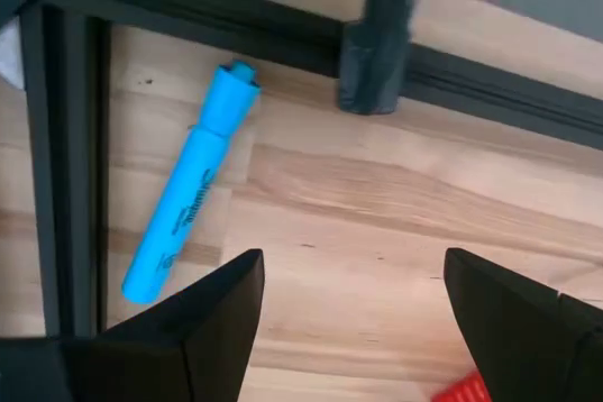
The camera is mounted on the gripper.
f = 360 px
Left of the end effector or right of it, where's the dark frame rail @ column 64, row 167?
Left for the dark frame rail @ column 64, row 167.
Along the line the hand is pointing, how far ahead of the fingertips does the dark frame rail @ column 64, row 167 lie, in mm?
Close to 44 mm.
